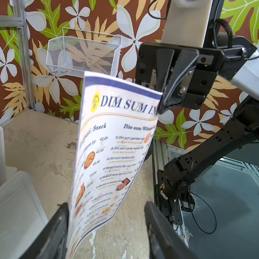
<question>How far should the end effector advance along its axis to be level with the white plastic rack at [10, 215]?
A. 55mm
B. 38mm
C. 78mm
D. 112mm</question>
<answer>D</answer>
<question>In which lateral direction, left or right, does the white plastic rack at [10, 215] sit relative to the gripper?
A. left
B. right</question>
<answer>A</answer>
